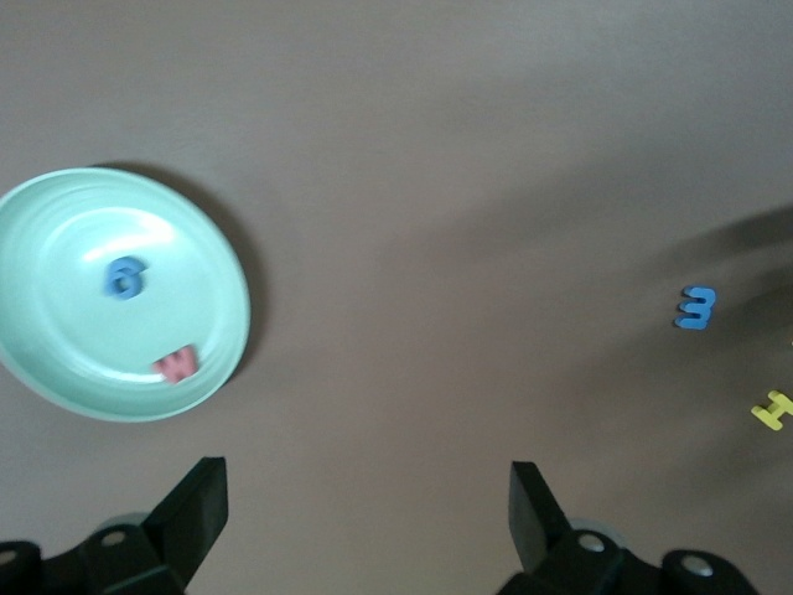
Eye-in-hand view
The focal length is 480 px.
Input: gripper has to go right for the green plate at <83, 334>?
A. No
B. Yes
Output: A
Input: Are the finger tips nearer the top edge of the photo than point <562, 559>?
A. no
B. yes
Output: B
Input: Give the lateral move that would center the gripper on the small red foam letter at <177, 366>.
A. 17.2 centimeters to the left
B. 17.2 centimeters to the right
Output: A
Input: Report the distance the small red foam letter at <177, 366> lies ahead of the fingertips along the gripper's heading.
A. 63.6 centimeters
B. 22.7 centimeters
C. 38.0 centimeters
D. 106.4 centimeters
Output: B
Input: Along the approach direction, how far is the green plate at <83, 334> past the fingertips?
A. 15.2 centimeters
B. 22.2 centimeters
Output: B
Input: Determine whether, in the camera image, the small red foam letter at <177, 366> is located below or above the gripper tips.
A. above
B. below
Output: A
